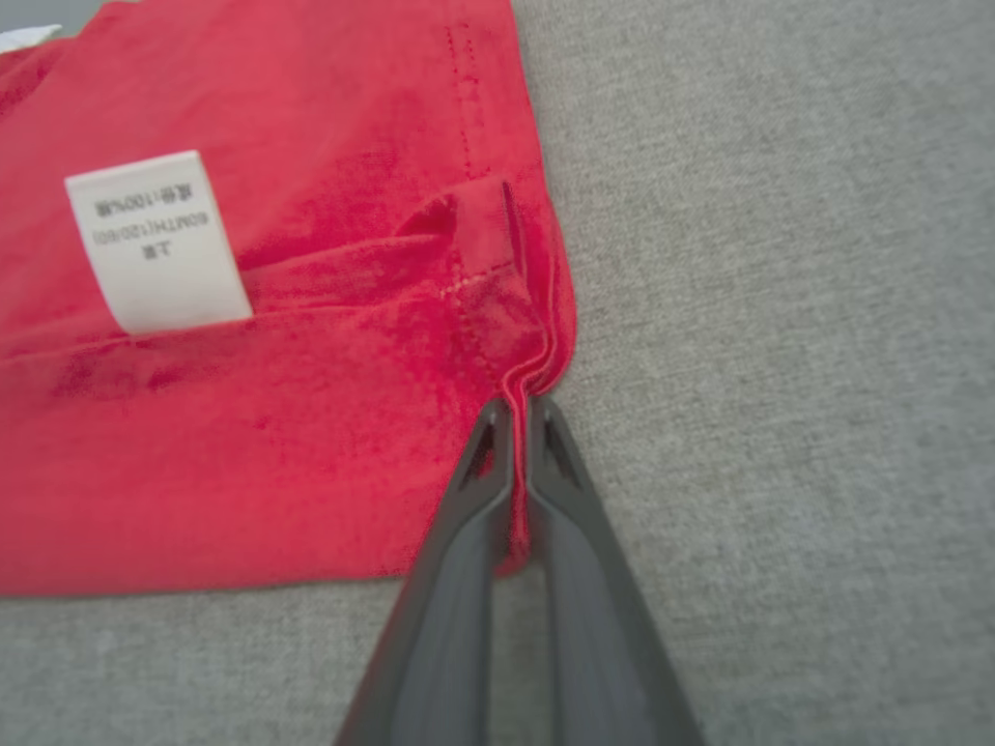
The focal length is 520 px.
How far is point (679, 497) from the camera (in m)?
0.083
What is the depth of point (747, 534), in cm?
7.9
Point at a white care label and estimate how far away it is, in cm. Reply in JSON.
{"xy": [153, 240], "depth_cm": 9.5}
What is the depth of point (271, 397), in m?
0.103
